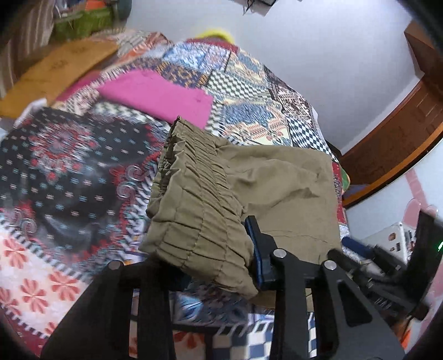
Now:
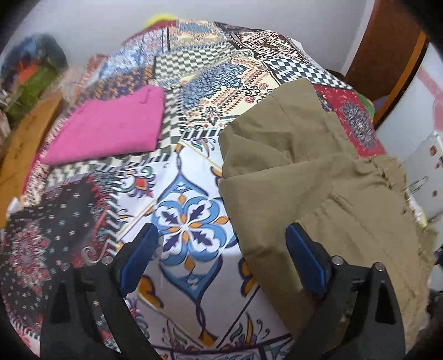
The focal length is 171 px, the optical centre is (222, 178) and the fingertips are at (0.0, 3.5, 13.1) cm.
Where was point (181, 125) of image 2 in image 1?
[220, 131]
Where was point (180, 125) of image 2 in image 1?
[219, 130]
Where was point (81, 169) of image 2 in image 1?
[138, 116]
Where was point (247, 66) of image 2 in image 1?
[275, 116]
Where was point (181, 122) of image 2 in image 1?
[220, 129]
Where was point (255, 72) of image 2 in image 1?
[278, 123]
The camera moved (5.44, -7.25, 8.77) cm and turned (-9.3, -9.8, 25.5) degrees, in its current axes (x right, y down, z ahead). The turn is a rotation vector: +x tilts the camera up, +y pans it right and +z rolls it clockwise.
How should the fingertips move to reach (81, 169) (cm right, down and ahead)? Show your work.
Match in image 1: (138, 116)
Lens distortion: too large to triangulate
Estimated depth ≈ 18.1 cm
Right of the camera ≈ -20.0 cm
Down from the camera ≈ -1.3 cm
From the fingertips = (right, down, depth) − fingertips = (-20.0, -1.3, 18.1) − (0.0, 3.5, 13.1) = (-20.0, -4.8, 5.0) cm
Would the fingertips close on that exact spot? no
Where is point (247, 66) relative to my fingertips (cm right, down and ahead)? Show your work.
Match in image 1: (275, 116)
Lens distortion: too large to triangulate
Estimated depth ≈ 24.1 cm
Right of the camera ≈ 4.2 cm
Down from the camera ≈ -18.9 cm
From the fingertips = (right, down, depth) − fingertips = (4.2, -18.9, 24.1) − (0.0, 3.5, 13.1) = (4.2, -22.4, 11.0) cm
Would the fingertips close on that exact spot? no
